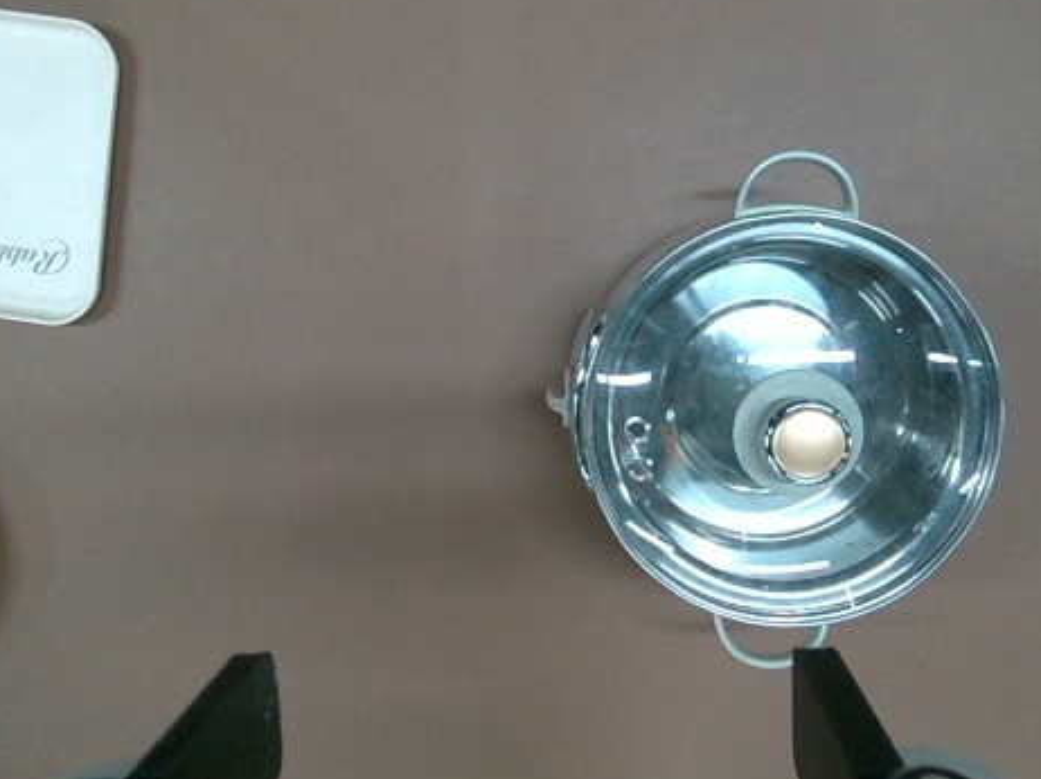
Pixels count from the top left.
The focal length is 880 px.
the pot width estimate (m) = 0.247
